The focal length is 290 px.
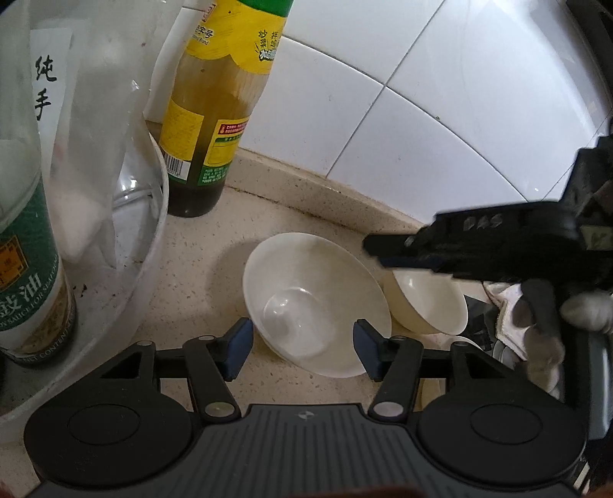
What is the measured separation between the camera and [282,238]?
0.208m

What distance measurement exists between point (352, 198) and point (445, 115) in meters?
0.144

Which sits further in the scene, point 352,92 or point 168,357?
point 352,92

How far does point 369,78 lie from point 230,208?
187 mm

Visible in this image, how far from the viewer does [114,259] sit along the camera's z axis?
163mm

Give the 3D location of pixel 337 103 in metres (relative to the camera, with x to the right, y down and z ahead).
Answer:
(0.032, -0.149, 0.247)

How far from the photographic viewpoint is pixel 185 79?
0.152 metres

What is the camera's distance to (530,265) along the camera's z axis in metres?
0.113

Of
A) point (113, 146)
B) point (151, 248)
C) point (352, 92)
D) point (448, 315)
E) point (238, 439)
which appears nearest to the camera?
point (238, 439)

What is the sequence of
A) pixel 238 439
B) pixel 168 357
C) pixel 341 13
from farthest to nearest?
pixel 341 13 → pixel 168 357 → pixel 238 439

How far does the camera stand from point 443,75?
0.717 ft

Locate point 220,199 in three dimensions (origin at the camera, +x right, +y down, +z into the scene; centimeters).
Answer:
(-8.4, -5.8, 27.7)

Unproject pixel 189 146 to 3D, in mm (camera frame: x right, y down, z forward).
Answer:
(-83, -80, 185)

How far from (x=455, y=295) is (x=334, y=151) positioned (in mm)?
211

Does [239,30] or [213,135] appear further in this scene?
[213,135]

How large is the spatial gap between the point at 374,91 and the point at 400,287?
189 millimetres

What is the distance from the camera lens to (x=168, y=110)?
173 mm

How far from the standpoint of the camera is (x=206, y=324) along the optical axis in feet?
0.621

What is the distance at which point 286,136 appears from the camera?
0.894 ft

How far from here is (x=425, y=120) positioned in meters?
0.259

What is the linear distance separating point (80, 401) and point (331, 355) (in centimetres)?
16.8

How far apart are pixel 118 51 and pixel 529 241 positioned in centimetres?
20.1

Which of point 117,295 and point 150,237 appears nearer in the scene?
point 117,295
